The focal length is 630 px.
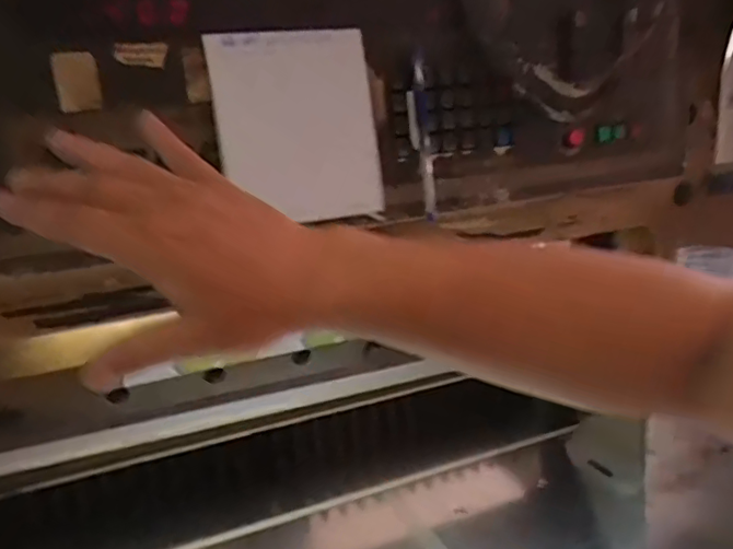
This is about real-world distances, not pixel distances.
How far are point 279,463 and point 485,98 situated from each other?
1.868 feet

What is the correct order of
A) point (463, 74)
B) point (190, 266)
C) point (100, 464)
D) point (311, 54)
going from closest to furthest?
point (190, 266)
point (311, 54)
point (463, 74)
point (100, 464)

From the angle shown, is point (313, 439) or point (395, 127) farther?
point (313, 439)

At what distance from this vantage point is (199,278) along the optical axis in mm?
320

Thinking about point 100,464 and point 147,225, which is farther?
point 100,464

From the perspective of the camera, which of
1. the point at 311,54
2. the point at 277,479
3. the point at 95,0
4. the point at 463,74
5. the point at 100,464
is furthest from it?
the point at 277,479

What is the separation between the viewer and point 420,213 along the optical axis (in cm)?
55.3

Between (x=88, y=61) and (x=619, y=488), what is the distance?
713mm

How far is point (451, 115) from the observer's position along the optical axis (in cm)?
54.2

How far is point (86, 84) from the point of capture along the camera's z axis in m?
0.44

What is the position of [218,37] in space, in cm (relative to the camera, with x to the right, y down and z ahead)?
(-11.0, -17.6, 46.8)

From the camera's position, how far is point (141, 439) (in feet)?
2.25

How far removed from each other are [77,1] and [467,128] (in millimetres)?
317

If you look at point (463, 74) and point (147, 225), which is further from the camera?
point (463, 74)

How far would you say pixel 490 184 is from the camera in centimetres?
58.0

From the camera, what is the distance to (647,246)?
737 millimetres

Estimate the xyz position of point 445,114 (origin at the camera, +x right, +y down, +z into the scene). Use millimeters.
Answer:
(68, -138, 540)

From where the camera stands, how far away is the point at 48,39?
425 mm

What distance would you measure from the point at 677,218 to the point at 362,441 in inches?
21.17

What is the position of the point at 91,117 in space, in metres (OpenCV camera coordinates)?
(-0.194, -0.111, 0.443)

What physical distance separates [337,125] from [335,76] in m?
0.04

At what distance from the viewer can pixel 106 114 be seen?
17.62 inches

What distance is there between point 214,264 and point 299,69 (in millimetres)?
234
